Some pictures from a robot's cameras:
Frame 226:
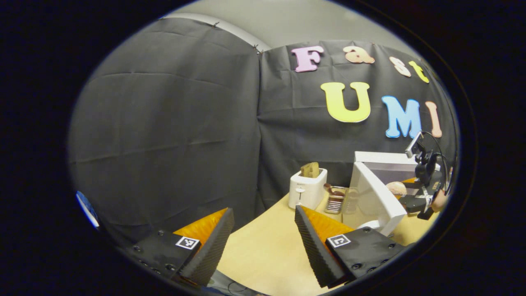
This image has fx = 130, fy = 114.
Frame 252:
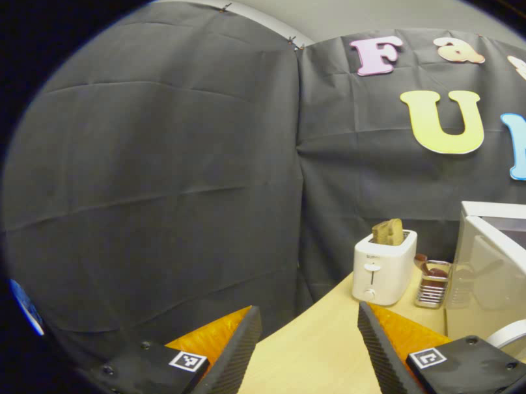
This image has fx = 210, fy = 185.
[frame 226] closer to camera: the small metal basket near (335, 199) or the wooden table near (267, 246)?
the wooden table

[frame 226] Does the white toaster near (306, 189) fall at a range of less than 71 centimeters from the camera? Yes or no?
yes

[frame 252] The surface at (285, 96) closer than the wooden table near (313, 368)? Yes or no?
no

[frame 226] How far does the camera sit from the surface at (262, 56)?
95.9 centimeters

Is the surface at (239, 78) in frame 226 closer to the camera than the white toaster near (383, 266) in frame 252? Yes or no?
no

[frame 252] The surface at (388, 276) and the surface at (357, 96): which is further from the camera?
the surface at (357, 96)

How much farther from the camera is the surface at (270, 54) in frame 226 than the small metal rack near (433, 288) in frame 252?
60.7 centimeters

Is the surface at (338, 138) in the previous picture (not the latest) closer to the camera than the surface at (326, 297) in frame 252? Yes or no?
no

